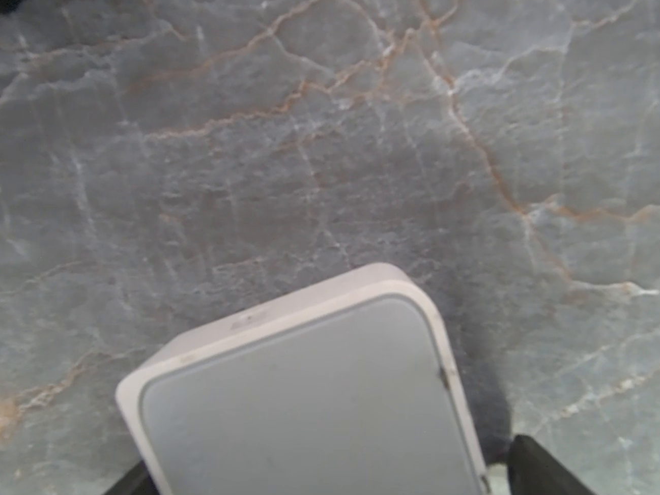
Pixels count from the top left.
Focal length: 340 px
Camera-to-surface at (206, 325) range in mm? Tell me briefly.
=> Depth: 92 millimeters.
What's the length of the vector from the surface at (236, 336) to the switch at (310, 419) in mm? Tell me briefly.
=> About 23 millimeters apart.
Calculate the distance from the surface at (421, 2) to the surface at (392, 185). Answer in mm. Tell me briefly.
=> Roughly 40 millimeters in a straight line.
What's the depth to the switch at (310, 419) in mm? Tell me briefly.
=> It's 71 millimeters away.
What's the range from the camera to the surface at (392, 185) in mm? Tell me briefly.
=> 88 millimeters, roughly.
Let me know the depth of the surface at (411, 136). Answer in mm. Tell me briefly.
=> Close to 87 millimeters.
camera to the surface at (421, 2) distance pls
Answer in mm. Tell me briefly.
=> Somewhere near 83 millimeters.
